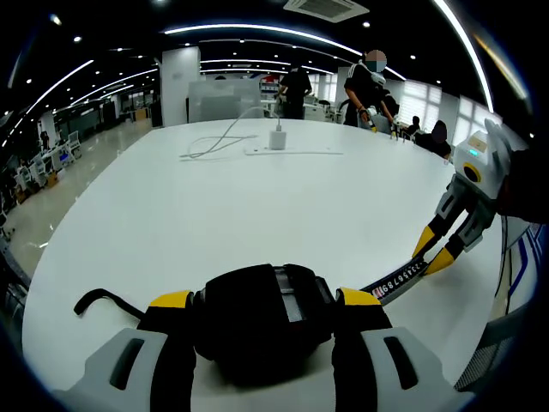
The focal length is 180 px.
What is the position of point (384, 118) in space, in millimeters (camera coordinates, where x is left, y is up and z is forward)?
(-977, 772, 1179)

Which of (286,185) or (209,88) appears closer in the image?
(286,185)

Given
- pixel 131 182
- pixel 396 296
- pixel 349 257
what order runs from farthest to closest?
pixel 131 182 > pixel 349 257 > pixel 396 296

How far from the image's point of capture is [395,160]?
57.4 centimetres

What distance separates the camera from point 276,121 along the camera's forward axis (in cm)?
92.7

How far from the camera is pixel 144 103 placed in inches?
134.82

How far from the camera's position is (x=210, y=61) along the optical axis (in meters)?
4.332

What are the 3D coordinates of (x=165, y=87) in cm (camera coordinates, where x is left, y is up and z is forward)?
(229.4, 268.0, 284.9)

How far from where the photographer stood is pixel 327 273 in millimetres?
180

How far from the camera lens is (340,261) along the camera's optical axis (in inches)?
7.61

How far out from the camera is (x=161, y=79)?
2671mm

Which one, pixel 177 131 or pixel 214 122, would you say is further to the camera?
pixel 214 122

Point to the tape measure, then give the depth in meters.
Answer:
(256, 330), 0.067 meters

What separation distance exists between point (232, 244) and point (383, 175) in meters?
0.428

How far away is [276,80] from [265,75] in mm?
412

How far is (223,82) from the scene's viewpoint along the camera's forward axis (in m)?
0.883

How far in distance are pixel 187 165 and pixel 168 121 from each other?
4070 millimetres

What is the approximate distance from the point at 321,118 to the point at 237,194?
136.96 inches
